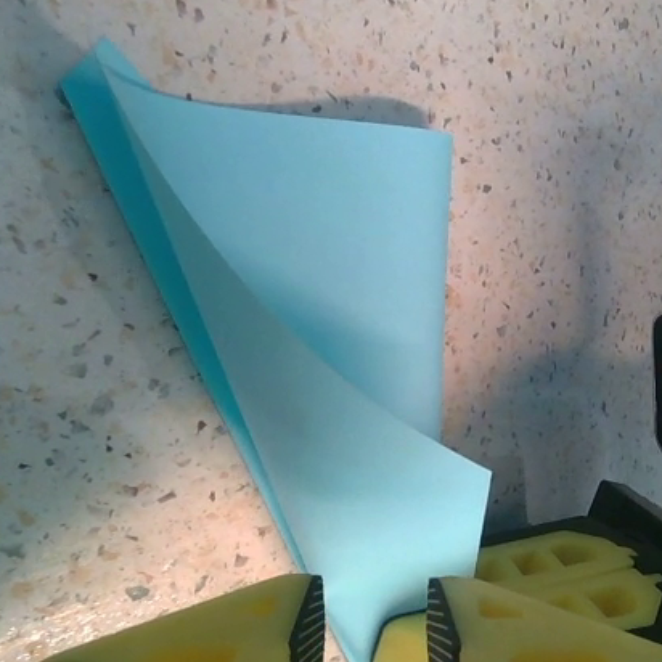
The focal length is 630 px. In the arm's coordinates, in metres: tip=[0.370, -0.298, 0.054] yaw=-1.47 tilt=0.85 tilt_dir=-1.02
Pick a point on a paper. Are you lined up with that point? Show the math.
Paper: pixel (291, 232)
Spot straight below the gripper: (225, 528)
Gap right in the picture ≈ 0.012 m
Gap up in the picture ≈ 0.057 m
Picture right, in the arm's axes = (cos(yaw), sin(yaw)) = (cos(-1.47), sin(-1.47)) = (0.101, -0.995)
Picture up, in the arm's axes = (-sin(yaw), cos(yaw)) = (0.995, 0.101)
Move = gap right · picture right + gap up · picture up = 0.012 · (0.101, -0.995) + 0.057 · (0.995, 0.101) = (0.058, -0.006) m
Goal = tip + move = (0.370, -0.298) + (0.058, -0.006) = (0.428, -0.304) m
Distance to move = √(0.058² + (-0.006)²) = 0.058 m
Lined up (within 0.02 m)? 0.058 ≥ 0.02, so no
